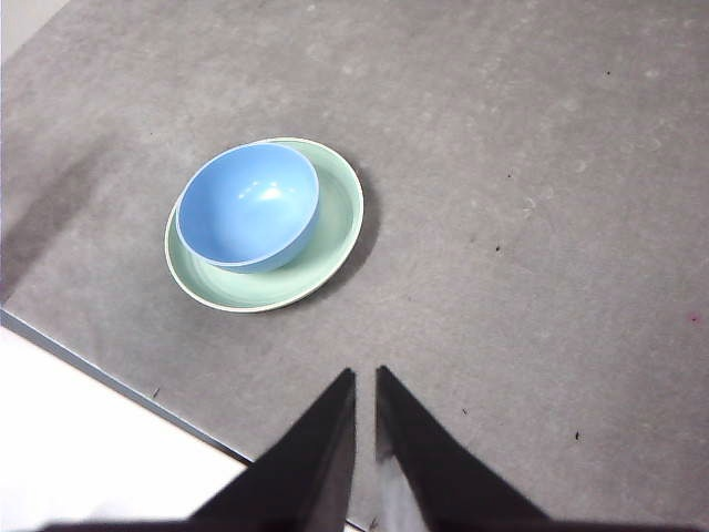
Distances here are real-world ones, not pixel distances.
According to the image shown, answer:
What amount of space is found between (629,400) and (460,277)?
0.16 meters

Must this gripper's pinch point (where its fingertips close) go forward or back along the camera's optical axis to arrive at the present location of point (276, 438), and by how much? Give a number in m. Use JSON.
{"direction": "forward", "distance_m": 0.284}

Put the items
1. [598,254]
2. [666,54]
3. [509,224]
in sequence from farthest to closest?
[666,54] → [509,224] → [598,254]

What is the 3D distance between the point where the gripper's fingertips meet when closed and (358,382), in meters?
0.30

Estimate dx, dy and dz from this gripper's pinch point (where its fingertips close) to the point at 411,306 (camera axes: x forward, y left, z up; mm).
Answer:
(315, -41, -7)

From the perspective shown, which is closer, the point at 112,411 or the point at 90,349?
the point at 112,411

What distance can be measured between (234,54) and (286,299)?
0.38 metres

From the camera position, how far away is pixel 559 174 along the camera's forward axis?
47.6 cm

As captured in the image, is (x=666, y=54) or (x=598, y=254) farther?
(x=666, y=54)

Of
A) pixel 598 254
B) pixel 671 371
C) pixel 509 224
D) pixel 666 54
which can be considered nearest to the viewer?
pixel 671 371

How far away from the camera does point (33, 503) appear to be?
418 millimetres

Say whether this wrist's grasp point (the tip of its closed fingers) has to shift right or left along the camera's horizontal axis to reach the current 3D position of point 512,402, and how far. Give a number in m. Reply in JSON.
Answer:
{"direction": "right", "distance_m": 0.114}

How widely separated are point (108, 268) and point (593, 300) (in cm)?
46.8

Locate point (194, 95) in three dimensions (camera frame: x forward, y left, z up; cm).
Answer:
(62.5, 21.0, 21.0)

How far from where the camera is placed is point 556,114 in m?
0.51

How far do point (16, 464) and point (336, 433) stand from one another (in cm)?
48.3

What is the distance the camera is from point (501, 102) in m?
0.53

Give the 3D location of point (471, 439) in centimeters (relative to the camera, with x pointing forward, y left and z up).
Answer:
(38.0, -8.2, -13.3)

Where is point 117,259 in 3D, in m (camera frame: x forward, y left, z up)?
(0.525, 0.256, 0.005)

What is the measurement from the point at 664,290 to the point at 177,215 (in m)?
0.42

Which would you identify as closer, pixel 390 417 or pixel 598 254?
pixel 390 417

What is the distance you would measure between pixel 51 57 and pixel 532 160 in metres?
0.69

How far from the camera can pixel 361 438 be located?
15.52 inches

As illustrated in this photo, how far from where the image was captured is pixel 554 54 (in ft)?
1.80

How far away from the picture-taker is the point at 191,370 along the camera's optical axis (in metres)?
0.45

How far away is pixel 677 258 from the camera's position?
418mm

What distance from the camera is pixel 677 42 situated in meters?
0.53
